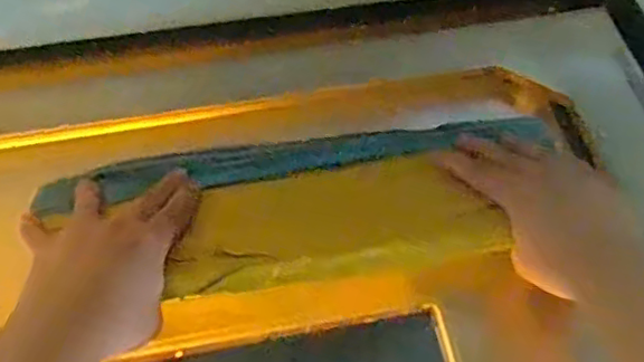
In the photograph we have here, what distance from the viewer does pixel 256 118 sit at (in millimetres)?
563

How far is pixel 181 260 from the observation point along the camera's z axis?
454 mm

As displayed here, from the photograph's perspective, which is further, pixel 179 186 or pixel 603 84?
pixel 603 84

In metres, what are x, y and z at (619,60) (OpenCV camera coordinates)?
(0.263, -0.106, 0.596)

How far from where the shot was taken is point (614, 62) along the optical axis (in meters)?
0.598

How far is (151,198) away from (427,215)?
200 millimetres

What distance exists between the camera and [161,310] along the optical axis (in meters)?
0.443

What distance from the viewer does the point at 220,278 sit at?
0.451 m

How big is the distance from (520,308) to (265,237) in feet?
0.736

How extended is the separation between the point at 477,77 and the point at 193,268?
30.9 cm

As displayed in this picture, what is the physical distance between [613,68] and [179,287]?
1.374 feet

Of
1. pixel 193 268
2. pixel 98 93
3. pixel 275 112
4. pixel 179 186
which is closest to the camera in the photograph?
pixel 193 268

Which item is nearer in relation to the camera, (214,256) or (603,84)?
(214,256)

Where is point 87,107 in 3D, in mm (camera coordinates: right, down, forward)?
(-226, -71, 650)

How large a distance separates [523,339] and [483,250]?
0.122 m

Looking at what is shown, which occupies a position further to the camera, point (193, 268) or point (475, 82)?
point (475, 82)

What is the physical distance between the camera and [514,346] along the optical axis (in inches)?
22.10

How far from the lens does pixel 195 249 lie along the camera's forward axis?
45.8 centimetres

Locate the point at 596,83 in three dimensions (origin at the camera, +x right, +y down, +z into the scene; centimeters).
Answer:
(24.5, -8.7, 60.2)

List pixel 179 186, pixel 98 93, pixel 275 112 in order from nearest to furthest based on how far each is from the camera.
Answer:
pixel 179 186 < pixel 275 112 < pixel 98 93

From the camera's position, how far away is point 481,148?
52.5 centimetres

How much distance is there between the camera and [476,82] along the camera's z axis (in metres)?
0.602

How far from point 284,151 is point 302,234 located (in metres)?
0.092
